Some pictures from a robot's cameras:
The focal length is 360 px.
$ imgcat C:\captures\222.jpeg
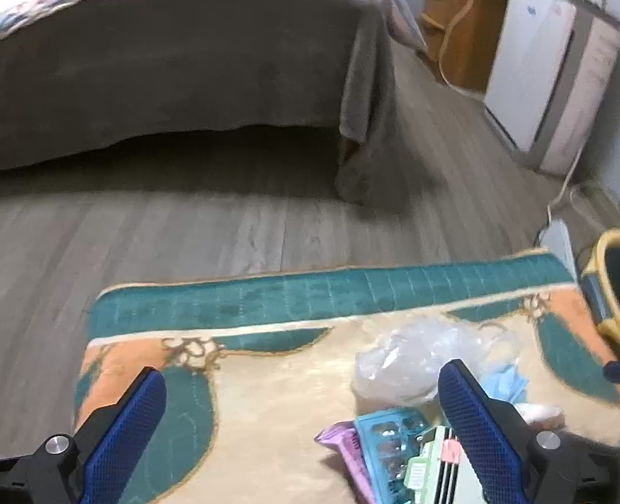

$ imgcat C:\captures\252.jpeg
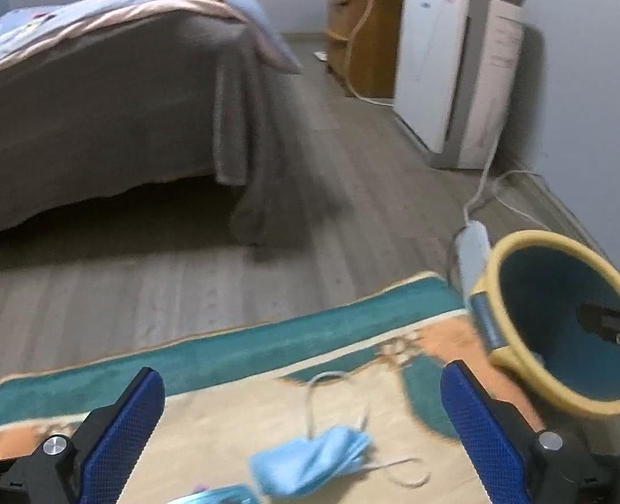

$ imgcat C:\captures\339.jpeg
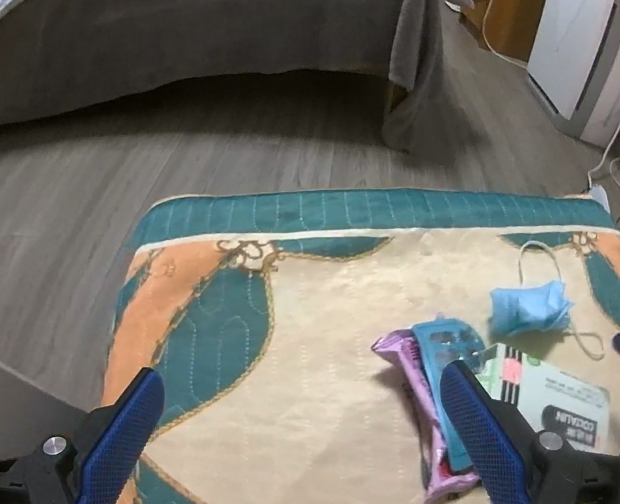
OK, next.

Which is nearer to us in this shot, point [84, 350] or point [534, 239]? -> point [534, 239]
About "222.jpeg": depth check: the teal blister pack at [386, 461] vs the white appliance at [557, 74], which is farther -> white appliance
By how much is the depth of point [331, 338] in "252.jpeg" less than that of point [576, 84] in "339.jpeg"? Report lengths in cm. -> 44.1
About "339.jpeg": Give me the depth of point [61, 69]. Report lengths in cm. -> 68.2
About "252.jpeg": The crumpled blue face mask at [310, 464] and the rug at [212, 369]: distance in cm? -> 12.1
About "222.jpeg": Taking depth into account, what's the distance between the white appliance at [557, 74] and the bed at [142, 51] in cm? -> 104.7
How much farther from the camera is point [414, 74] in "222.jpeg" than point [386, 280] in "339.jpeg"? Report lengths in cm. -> 119.9
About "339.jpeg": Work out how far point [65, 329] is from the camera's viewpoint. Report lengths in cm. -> 47.5
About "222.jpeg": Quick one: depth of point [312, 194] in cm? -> 77.5
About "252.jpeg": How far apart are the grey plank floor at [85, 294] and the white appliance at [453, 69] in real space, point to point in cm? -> 105.7
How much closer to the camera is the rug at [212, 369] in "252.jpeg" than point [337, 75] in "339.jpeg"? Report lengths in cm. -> 67.0
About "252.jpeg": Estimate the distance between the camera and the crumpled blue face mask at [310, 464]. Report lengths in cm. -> 20.3
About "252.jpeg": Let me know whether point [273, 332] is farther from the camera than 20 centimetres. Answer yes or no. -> yes
